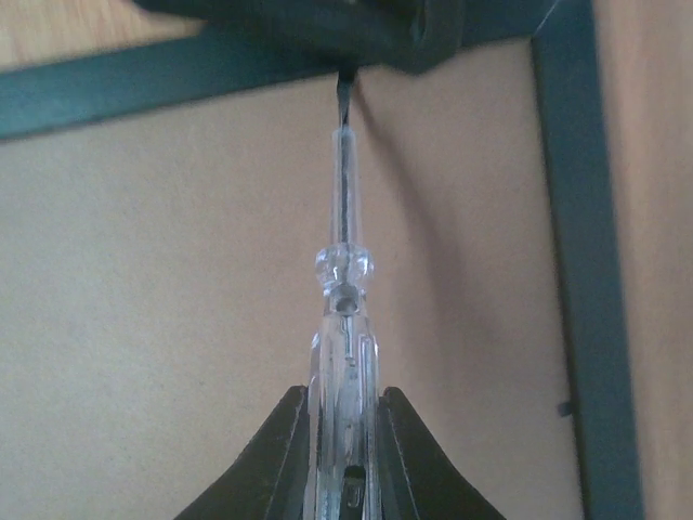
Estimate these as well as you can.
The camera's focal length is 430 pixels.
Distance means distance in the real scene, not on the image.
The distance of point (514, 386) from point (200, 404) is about 0.12 m.
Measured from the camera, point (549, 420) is 0.16 m away.
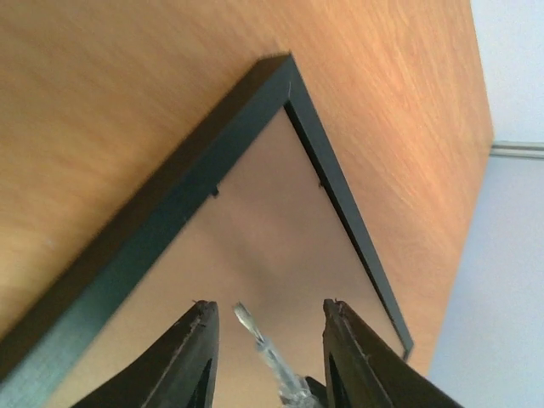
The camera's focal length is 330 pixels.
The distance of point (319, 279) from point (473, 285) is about 0.61 m.
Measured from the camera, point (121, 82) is 0.14 m away.
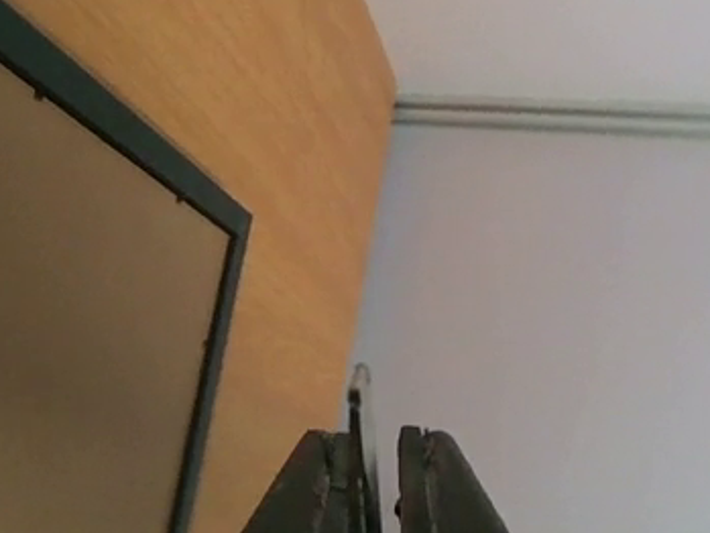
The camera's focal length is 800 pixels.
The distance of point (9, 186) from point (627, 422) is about 0.65 m.
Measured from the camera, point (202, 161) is 0.49 m away.
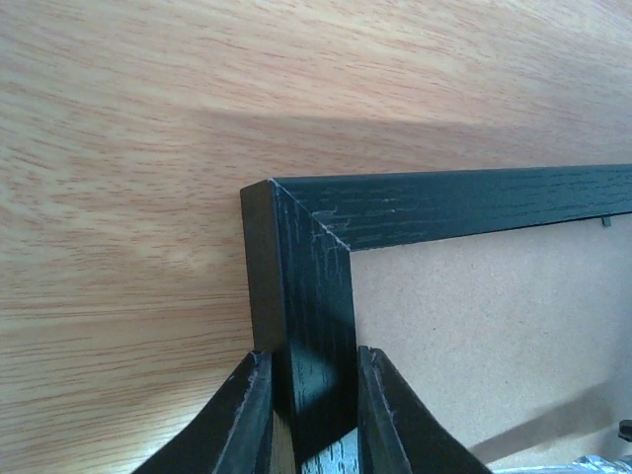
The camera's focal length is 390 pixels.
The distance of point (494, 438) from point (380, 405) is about 0.11 m.
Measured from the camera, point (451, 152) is 0.14 m away.
